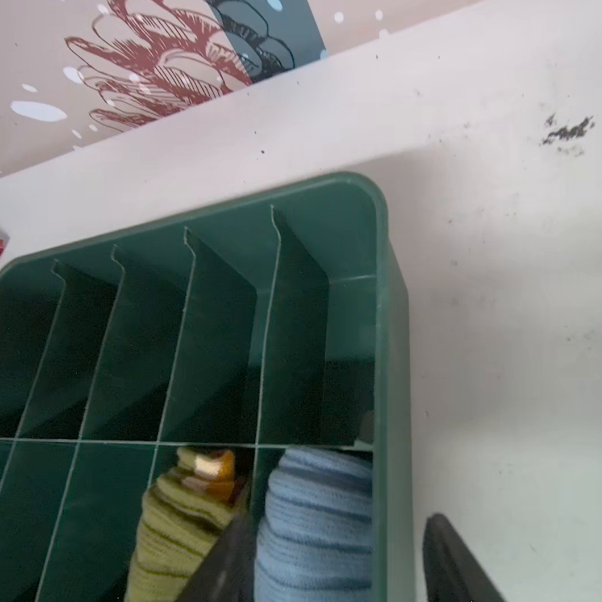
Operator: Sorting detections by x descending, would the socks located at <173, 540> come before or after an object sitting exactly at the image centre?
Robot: After
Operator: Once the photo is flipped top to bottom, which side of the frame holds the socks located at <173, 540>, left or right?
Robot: Left
